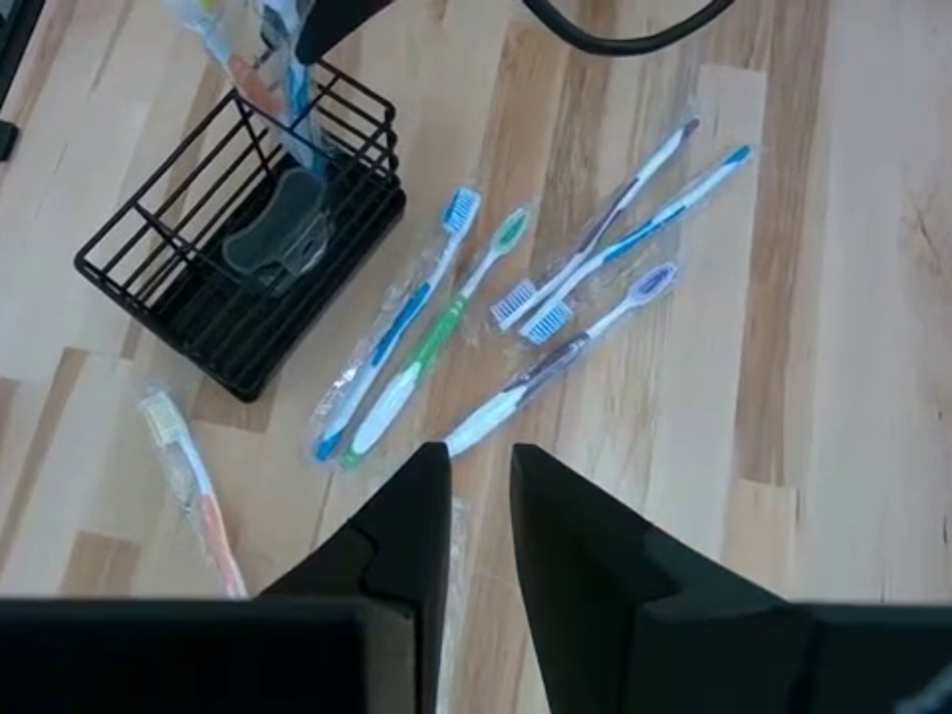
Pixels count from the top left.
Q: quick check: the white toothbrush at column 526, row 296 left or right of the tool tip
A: right
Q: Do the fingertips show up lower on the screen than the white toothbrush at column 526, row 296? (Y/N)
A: Y
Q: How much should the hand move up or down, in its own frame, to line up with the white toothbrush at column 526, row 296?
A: 0.043 metres down
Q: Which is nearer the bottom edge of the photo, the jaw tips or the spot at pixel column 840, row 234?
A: the jaw tips
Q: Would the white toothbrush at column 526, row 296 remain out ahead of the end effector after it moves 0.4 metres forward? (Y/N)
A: N
